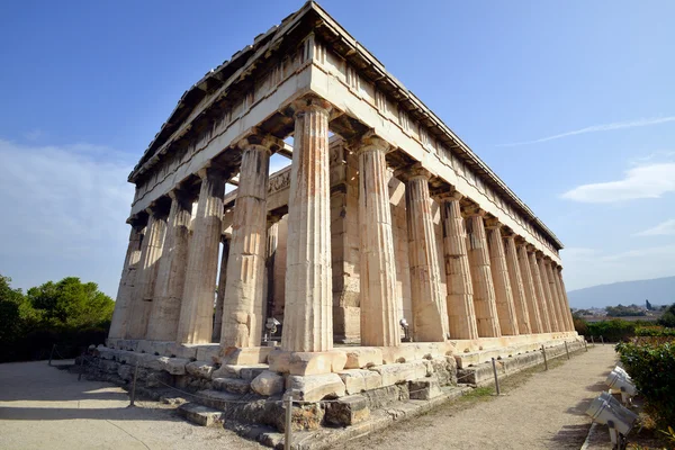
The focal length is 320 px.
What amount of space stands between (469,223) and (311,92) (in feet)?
36.1

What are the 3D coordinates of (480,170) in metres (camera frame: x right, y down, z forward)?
(7.13, -2.71, 16.09)

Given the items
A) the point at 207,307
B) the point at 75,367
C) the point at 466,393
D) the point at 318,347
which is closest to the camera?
the point at 318,347

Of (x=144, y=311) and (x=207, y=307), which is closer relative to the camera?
(x=207, y=307)

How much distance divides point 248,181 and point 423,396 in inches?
281

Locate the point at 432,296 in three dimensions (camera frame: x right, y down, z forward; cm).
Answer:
(303, 228, 1033)

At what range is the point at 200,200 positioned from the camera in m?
11.3

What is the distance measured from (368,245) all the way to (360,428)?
4.54 m

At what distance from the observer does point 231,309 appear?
8.15 m

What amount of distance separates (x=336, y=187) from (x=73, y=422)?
998 cm

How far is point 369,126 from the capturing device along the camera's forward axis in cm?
950

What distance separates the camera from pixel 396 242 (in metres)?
14.3

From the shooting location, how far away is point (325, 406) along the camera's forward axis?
5594 millimetres

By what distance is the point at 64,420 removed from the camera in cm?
625

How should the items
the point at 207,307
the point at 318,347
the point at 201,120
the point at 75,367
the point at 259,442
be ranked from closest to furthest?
the point at 259,442 → the point at 318,347 → the point at 207,307 → the point at 201,120 → the point at 75,367

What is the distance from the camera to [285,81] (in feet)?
28.9

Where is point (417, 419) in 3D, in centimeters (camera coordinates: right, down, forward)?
(159, 384, 640)

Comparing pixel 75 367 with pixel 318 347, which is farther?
pixel 75 367

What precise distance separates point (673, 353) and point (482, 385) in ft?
18.8

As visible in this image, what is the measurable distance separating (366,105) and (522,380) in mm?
10193

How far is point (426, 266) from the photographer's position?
1068 centimetres

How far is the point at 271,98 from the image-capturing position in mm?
9180
